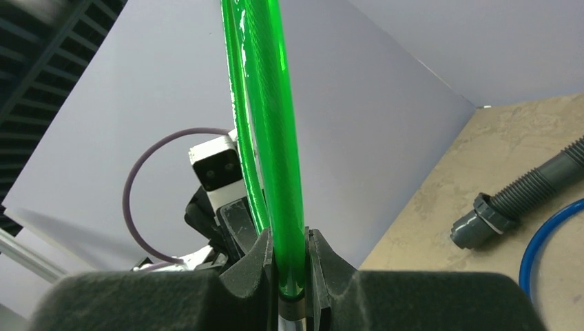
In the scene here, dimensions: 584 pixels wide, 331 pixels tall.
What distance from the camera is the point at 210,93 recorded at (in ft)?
2.682

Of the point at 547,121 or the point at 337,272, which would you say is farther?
the point at 547,121

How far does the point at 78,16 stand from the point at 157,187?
6.919 ft

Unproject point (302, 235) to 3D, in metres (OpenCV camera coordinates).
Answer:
(0.002, 0.023, 0.102)

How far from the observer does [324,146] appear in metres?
0.824

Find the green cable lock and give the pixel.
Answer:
(275, 138)

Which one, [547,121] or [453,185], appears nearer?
[547,121]

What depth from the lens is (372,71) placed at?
0.812 metres

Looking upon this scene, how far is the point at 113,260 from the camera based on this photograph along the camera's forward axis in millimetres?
852

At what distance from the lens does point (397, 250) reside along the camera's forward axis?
0.715m

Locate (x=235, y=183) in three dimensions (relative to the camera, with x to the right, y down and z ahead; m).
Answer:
(-0.061, 0.015, 0.297)

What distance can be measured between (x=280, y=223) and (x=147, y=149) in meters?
0.842

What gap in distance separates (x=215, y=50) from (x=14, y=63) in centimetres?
211.2

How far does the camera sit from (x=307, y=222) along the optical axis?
0.841 m

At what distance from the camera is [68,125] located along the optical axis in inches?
32.16

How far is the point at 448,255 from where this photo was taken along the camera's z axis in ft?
1.819

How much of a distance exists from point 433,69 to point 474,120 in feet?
0.570

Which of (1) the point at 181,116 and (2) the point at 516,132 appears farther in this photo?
(1) the point at 181,116
